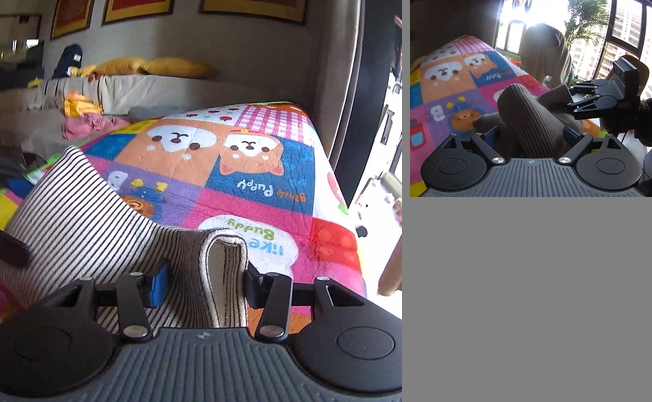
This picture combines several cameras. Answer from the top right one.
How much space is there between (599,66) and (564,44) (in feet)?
3.51

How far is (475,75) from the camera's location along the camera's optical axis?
0.38 m

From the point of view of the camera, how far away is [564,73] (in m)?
1.17

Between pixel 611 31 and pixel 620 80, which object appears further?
pixel 611 31

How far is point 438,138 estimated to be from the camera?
17.7cm

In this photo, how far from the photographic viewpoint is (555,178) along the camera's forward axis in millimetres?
44

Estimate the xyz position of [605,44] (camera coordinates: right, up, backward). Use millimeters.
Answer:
(1277, 961, -1463)

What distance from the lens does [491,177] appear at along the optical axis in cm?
4.4

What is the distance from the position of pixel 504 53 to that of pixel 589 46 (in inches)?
91.19

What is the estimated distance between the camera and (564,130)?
0.14 meters

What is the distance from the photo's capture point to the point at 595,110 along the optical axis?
0.579 ft

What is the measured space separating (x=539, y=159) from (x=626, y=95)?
20.7 cm

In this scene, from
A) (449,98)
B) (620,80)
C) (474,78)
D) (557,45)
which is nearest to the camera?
(620,80)

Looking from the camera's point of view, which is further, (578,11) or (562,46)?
(578,11)

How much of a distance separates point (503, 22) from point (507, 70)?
10.674 feet

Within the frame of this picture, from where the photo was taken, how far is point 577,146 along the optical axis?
77 millimetres

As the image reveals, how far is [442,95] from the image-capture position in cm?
26.2

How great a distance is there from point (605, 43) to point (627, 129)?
6.427 ft

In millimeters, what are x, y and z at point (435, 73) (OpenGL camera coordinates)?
(-332, 94, -281)

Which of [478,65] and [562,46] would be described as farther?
[562,46]

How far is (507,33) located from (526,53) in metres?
2.34

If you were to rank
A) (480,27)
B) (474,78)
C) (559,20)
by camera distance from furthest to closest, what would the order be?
1. (559,20)
2. (480,27)
3. (474,78)

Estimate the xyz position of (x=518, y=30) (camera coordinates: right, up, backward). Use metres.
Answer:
(-0.355, 1.849, -2.609)
